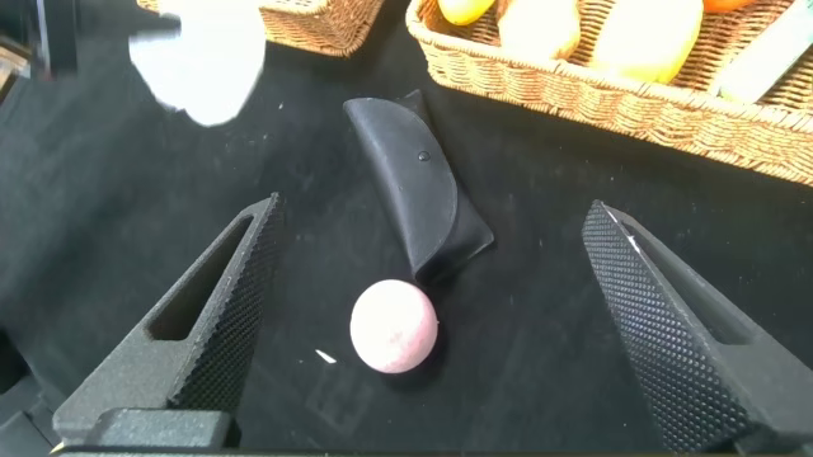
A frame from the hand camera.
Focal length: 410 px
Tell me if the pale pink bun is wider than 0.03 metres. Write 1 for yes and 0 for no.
1
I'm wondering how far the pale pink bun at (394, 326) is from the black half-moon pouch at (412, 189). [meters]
Around 0.107 metres
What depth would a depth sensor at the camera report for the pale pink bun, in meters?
Around 0.298 metres
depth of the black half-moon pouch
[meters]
Around 0.329 metres
